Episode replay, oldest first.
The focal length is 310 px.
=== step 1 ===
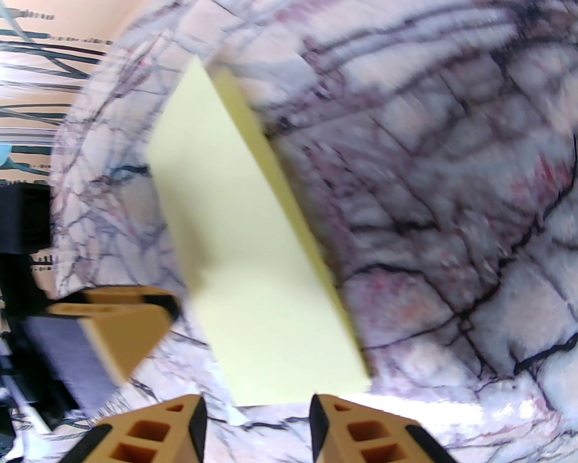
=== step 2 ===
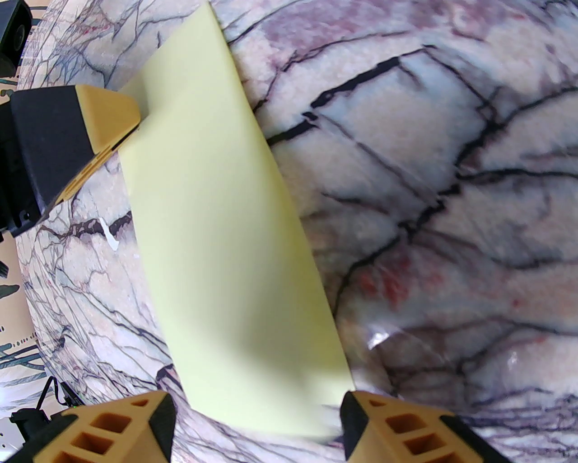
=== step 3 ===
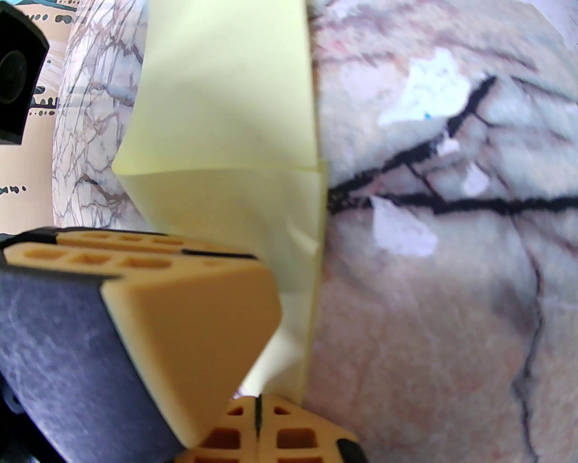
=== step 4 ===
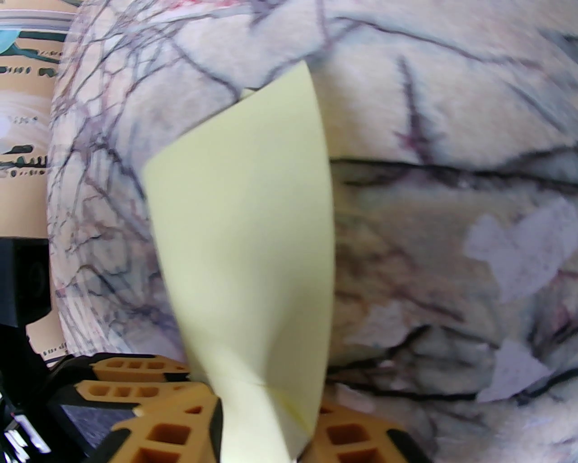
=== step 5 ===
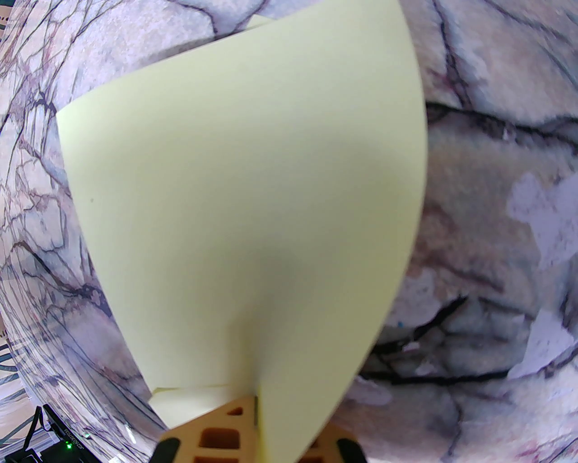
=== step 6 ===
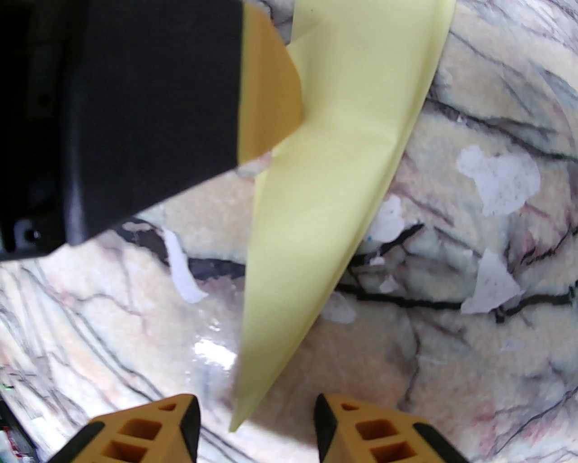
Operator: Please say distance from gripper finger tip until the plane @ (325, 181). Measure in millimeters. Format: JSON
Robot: {"result_mm": 66}
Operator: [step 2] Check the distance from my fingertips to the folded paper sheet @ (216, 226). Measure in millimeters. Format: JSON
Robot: {"result_mm": 69}
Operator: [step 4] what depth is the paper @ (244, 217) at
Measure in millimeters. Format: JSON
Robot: {"result_mm": 113}
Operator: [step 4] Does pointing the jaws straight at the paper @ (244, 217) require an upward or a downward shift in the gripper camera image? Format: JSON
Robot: {"result": "up"}
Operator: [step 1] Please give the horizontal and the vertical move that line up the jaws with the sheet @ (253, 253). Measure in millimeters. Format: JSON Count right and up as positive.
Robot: {"right_mm": -6, "up_mm": 3}
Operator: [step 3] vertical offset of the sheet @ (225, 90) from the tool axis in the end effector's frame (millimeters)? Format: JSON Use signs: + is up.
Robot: {"up_mm": 85}
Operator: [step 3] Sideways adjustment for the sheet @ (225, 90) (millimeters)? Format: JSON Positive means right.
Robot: {"right_mm": -13}
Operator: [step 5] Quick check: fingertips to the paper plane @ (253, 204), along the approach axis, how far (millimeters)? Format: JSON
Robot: {"result_mm": 17}
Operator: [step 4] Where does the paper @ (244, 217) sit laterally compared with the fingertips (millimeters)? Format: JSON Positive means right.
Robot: {"right_mm": -9}
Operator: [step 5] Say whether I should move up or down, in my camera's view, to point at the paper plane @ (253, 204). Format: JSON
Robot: {"result": "up"}
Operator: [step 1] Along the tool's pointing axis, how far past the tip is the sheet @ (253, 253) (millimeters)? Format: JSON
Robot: {"result_mm": 78}
